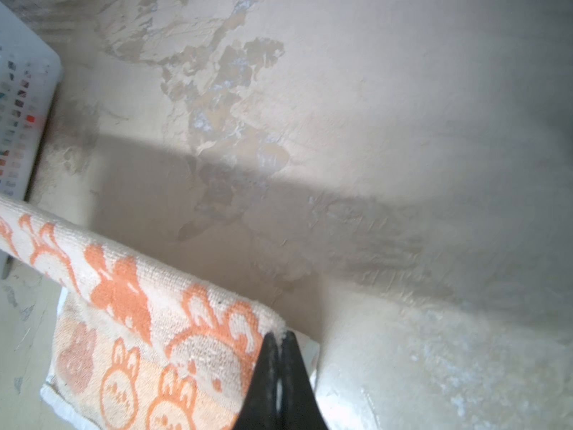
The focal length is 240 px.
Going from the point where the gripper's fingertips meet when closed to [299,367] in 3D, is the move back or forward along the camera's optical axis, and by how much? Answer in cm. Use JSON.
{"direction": "back", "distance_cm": 2.0}

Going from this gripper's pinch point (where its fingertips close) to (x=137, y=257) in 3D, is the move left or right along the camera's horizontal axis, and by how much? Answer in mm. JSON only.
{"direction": "left", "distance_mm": 76}

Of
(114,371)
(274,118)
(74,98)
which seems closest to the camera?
(274,118)

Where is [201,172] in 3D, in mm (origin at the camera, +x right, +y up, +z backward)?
(-74, 34, -206)

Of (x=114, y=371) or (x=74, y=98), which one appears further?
(x=74, y=98)

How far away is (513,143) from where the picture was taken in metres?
0.14

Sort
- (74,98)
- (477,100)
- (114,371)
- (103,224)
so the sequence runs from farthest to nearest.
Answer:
(74,98)
(103,224)
(114,371)
(477,100)

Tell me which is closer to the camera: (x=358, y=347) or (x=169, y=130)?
(x=358, y=347)

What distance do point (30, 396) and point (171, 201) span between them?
0.26m

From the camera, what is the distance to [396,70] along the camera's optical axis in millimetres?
161

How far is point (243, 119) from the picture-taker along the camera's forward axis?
19.7 centimetres

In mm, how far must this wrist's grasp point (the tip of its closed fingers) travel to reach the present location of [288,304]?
76

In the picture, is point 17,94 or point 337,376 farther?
point 17,94

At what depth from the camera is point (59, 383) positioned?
239 millimetres

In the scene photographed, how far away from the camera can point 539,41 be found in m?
0.14

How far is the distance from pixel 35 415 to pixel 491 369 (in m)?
0.41

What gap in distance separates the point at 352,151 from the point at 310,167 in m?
0.03

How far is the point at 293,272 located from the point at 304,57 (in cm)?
15.2

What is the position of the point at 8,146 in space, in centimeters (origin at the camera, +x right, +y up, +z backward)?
(-30.6, 7.1, -25.5)

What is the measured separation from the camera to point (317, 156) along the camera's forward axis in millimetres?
173

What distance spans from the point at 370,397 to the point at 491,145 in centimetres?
15.5

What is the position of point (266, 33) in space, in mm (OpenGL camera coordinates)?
(-17, 140, -198)

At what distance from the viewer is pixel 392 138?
0.519 ft

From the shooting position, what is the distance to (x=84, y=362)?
22.8 centimetres

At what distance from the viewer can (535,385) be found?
0.413 ft

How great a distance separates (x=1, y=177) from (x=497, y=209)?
1.474 feet

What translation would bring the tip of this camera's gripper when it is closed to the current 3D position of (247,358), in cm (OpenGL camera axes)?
(-1.4, -1.2, -1.6)
